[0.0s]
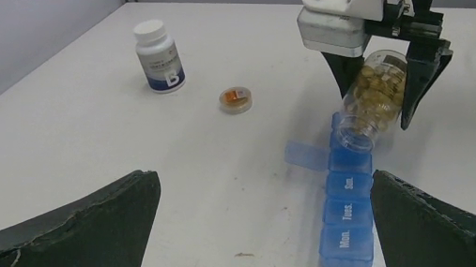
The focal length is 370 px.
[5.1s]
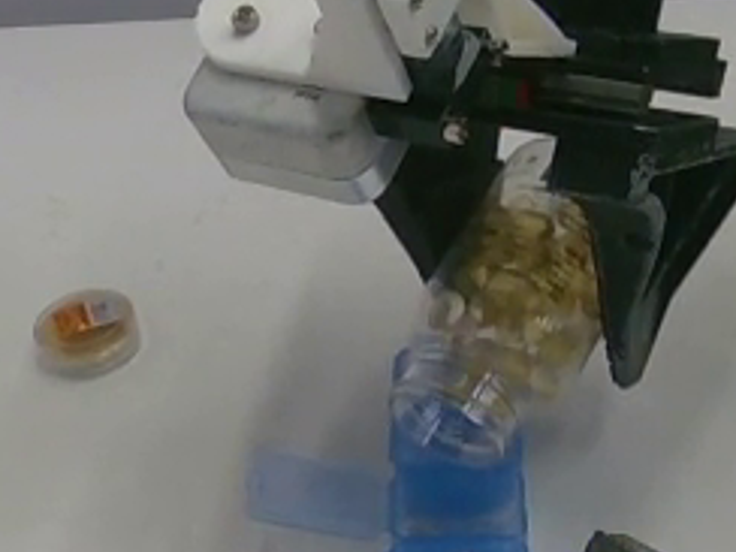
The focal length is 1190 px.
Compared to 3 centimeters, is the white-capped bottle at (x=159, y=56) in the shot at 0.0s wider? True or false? true
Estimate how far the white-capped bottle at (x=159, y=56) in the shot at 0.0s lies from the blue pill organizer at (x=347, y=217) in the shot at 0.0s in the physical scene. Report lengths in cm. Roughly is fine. ~31 centimeters
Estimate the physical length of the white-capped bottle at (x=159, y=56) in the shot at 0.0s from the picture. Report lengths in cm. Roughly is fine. ~9 centimeters
